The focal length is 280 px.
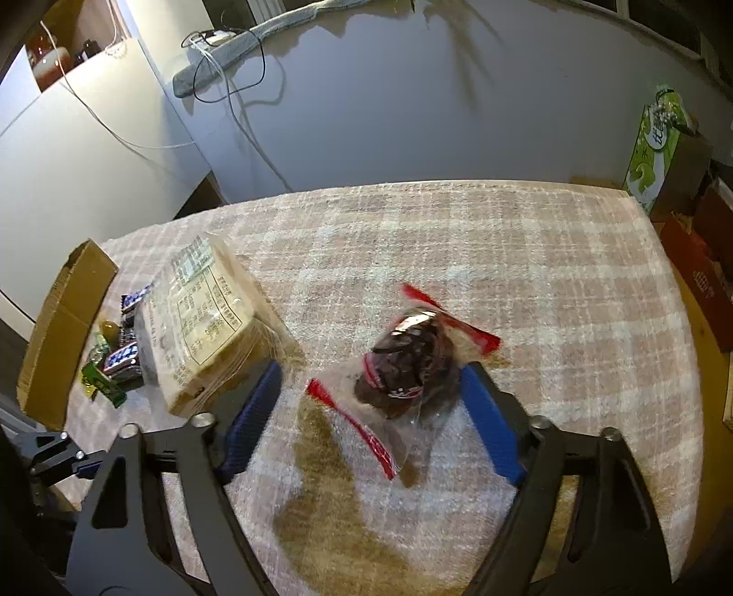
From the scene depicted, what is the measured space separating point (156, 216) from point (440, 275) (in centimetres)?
70.6

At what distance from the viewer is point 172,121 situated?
51.5 centimetres

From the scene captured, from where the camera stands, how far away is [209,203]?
0.75m

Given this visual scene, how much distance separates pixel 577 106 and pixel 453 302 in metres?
0.58

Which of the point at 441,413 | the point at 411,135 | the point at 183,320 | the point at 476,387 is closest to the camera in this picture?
the point at 476,387

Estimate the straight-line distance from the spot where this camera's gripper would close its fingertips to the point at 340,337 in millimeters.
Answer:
28

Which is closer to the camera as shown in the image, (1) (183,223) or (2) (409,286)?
(2) (409,286)

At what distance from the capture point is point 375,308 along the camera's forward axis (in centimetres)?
15.3

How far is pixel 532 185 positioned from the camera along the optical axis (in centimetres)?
17.7

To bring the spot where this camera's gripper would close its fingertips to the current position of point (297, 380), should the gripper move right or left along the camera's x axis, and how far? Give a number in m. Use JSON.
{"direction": "left", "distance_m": 0.038}

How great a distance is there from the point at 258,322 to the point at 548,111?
620mm

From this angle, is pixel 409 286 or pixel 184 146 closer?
pixel 409 286

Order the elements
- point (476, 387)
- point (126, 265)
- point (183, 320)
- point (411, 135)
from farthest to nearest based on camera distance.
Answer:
point (411, 135) → point (126, 265) → point (183, 320) → point (476, 387)

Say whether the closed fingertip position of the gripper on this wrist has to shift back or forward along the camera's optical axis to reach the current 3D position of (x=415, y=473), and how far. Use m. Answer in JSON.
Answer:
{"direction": "back", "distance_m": 0.027}

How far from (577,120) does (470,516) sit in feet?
2.18

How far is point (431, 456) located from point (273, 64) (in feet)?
2.20

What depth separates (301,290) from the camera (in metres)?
0.17

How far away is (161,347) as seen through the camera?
0.13 m

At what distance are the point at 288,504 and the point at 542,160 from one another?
2.295 ft

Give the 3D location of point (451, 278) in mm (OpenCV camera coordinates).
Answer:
(47, -7, 152)

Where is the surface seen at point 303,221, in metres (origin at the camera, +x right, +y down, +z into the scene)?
(-0.049, -0.053, 0.211)

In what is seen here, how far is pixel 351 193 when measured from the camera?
8.60 inches

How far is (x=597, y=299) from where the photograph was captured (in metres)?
0.12

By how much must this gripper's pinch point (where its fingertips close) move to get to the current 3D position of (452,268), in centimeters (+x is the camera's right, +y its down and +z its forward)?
(4.7, -4.9, 2.6)

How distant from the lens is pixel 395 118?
50.8cm

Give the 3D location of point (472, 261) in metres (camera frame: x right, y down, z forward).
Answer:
(0.060, -0.017, 0.155)

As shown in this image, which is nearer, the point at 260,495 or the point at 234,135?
the point at 260,495
